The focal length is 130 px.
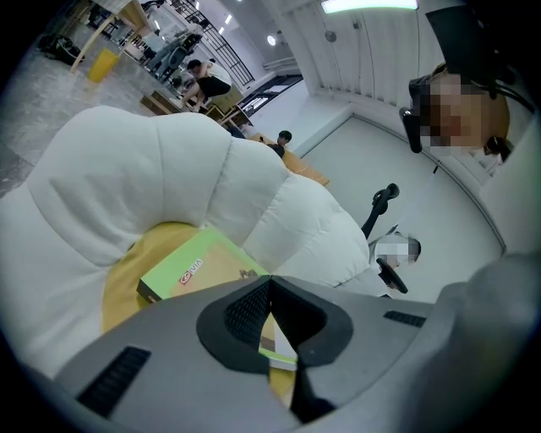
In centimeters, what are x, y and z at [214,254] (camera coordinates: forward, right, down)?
(18.0, -8.4, 6.0)

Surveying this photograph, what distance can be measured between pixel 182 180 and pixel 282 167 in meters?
0.322

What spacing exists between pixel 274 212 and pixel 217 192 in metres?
0.173

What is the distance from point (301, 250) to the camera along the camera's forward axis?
0.370 meters

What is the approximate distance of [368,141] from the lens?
1723 mm

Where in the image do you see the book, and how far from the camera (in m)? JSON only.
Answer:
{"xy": [194, 265], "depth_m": 0.139}

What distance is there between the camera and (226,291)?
0.248 feet

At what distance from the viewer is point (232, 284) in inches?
3.39

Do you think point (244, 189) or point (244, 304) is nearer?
point (244, 304)

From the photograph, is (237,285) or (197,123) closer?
(237,285)

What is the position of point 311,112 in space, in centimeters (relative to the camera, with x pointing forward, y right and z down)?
(223.4, 89.1, -217.8)

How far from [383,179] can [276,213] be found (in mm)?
2039

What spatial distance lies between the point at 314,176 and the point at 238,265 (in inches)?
64.90

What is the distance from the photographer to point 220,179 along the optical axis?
12.04 inches

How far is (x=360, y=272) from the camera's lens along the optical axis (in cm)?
34.3

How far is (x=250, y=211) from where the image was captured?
35.7 cm

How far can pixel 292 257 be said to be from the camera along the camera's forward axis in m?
0.368

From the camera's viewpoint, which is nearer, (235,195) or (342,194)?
(235,195)
